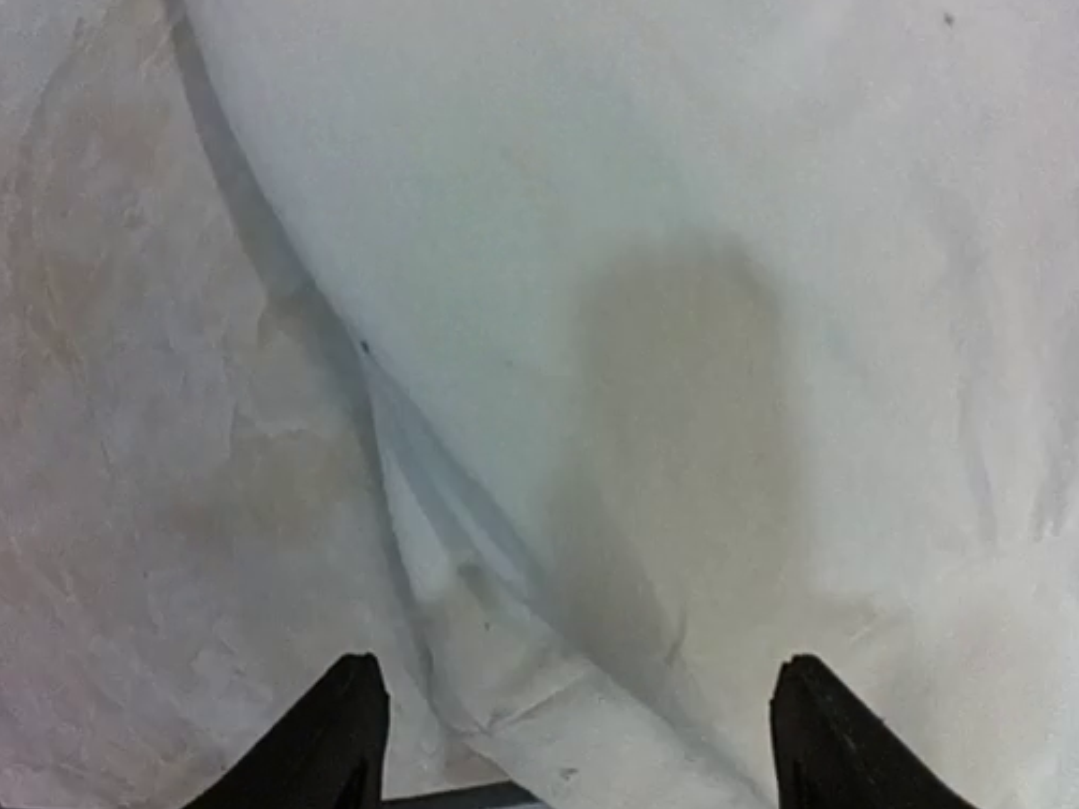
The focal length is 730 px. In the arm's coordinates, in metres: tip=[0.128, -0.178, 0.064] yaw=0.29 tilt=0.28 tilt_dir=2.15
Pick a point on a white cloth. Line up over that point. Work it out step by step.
White cloth: pixel (775, 192)
Going straight down, the gripper lands at: (601, 521)
Gap right in the picture ≈ 0.033 m
Gap up in the picture ≈ 0.069 m
Picture right, in the arm's axes = (cos(yaw), sin(yaw)) = (cos(0.29), sin(0.29)) = (0.958, 0.286)
Picture up, in the arm's axes = (-sin(yaw), cos(yaw)) = (-0.286, 0.958)
Move = gap right * picture right + gap up * picture up = 0.033 * (0.958, 0.286) + 0.069 * (-0.286, 0.958) = (0.012, 0.076) m
New position = tip + move = (0.128, -0.178) + (0.012, 0.076) = (0.140, -0.102) m
Distance to move = sqrt(0.012^2 + 0.076^2) = 0.077 m
Lined up already (within 0.02 m)? 0.077 >= 0.02, so no
